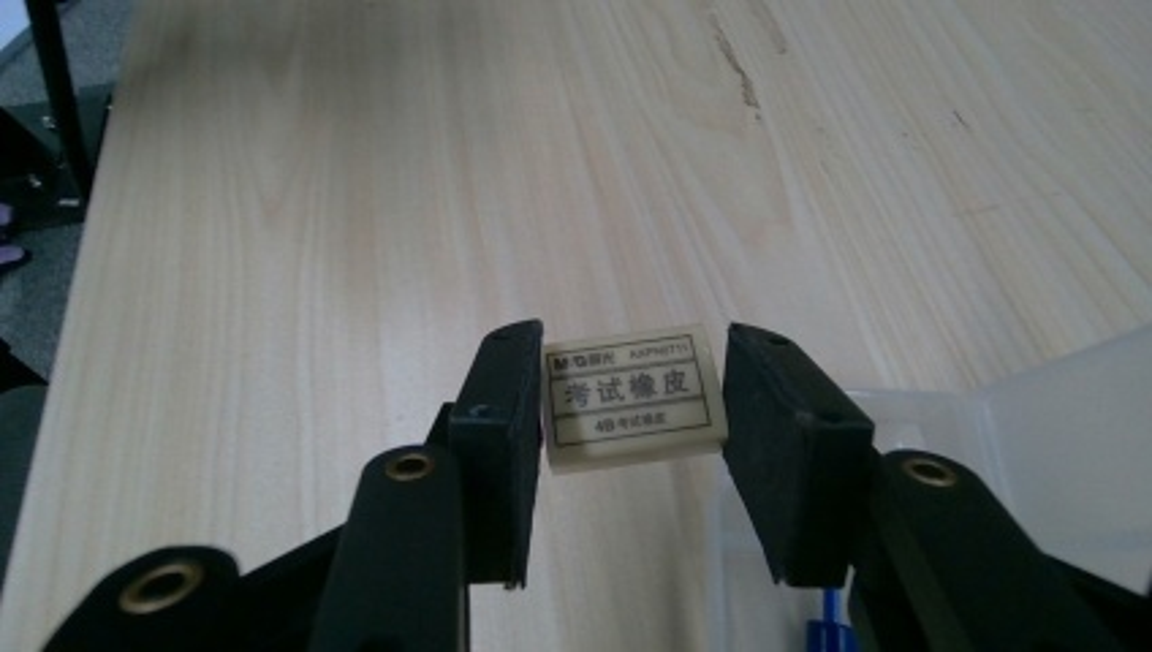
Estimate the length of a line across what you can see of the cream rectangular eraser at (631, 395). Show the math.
Actual size ≈ 1.9 cm
Endpoints: (624, 334), (640, 461)
Apparent size = √((640 − 624)² + (461 − 334)²) = 128 px
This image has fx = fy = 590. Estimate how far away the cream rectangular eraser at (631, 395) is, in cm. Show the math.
Depth = focal length × actual size ÷ apparent size = 590 × 1.9 ÷ 128 = 8.8 cm
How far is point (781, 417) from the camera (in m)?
0.07
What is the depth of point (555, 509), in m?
0.17
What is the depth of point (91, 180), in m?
0.33
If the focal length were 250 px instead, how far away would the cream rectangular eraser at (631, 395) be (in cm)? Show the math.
Depth = focal length × actual size ÷ apparent size = 250 × 1.9 ÷ 128 = 3.7 cm
